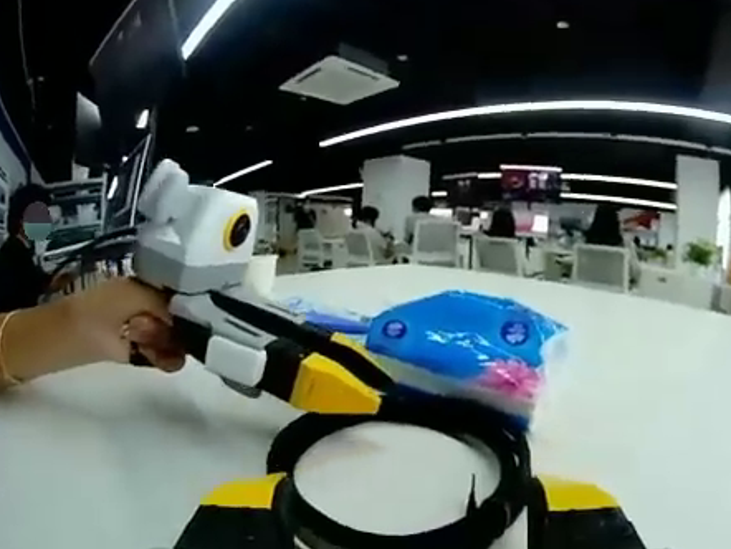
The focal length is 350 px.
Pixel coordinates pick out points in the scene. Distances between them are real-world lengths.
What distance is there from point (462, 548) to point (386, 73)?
374.8 centimetres

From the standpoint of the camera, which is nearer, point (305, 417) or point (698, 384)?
point (305, 417)

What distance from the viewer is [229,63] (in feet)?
9.916

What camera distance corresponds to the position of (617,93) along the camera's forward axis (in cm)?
283.8

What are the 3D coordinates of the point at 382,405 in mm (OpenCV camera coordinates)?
(10, 83, 214)

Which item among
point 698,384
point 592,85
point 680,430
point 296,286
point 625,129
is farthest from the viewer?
point 625,129

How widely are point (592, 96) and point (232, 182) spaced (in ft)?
17.095

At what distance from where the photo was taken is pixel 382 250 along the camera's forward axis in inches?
140.44

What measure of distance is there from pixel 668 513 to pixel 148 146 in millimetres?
1075

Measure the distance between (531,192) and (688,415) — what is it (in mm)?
3363

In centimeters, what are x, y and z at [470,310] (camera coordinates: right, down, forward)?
(7.4, 2.4, 24.1)

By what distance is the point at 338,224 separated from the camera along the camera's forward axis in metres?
5.151

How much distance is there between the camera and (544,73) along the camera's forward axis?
2978 mm

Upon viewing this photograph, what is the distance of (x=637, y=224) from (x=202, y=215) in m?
5.562

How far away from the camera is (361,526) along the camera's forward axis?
0.120 metres

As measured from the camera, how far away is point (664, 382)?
23.8cm

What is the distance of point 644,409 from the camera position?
0.197 meters

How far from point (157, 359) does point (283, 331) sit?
93 millimetres

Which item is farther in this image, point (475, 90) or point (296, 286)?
point (475, 90)

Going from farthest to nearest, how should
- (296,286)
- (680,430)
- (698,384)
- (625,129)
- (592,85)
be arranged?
(625,129) → (592,85) → (296,286) → (698,384) → (680,430)

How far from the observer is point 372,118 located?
4.630 metres

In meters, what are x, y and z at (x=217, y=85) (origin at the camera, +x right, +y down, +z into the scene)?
(-1.745, -2.246, 3.424)
